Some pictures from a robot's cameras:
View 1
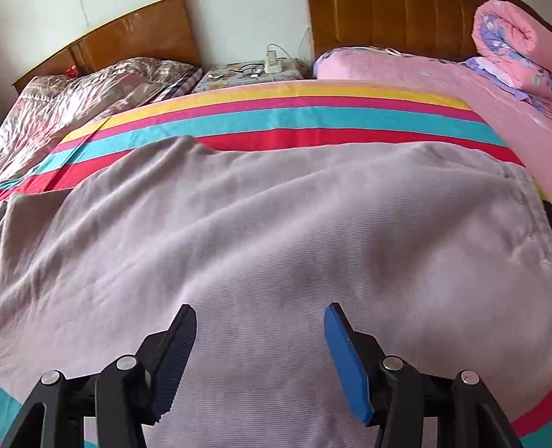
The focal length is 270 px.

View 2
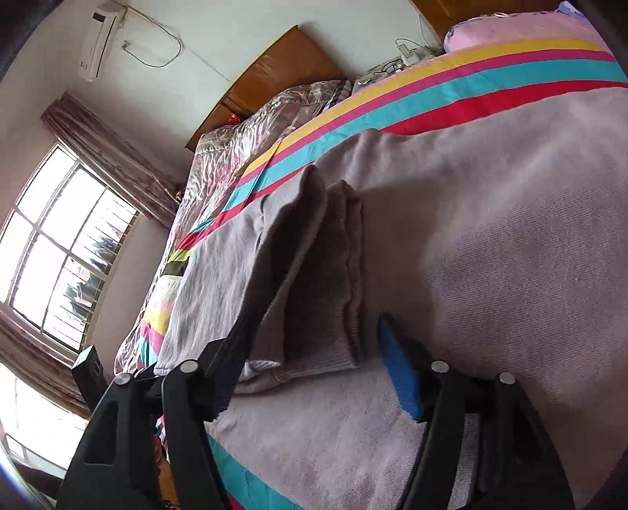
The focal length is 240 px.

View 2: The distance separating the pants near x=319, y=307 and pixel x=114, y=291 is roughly 246.4 cm.
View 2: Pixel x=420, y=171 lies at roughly 15.5 cm from the camera.
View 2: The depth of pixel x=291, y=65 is 113.8 cm.
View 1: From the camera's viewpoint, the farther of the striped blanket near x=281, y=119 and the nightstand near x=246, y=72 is the nightstand.
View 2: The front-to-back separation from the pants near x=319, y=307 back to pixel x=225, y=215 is 31.7 cm.
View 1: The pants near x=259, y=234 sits 19.1 cm from the camera.
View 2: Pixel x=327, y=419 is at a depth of 11.8 cm.
